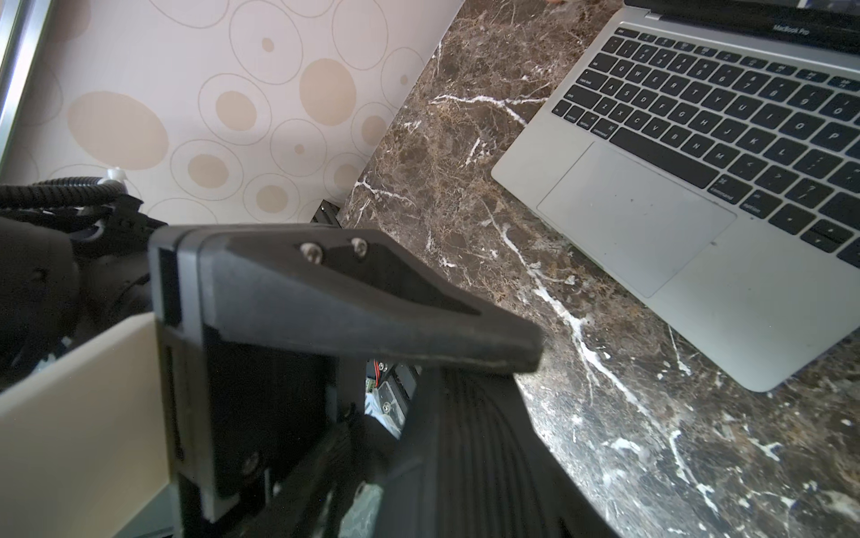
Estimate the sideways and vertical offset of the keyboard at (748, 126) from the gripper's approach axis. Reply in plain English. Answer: To line the gripper up with the keyboard at (748, 126) in its own frame, it should move 24.9 cm to the right and 7.5 cm up.
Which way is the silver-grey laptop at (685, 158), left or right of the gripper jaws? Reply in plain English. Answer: In the photo, the silver-grey laptop at (685, 158) is found to the right of the gripper.
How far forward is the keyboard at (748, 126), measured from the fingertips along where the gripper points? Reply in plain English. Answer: The along-axis distance from the fingertips to the keyboard at (748, 126) works out to 19.7 cm.
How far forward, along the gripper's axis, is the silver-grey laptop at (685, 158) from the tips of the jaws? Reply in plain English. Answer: Only counting the approach direction, the silver-grey laptop at (685, 158) is forward of the fingertip plane by 20.7 cm.
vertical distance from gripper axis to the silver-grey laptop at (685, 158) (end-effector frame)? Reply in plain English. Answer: Viewed through the wrist-mounted camera, the silver-grey laptop at (685, 158) is displaced vertically from the gripper's boresight by 5.1 cm up.
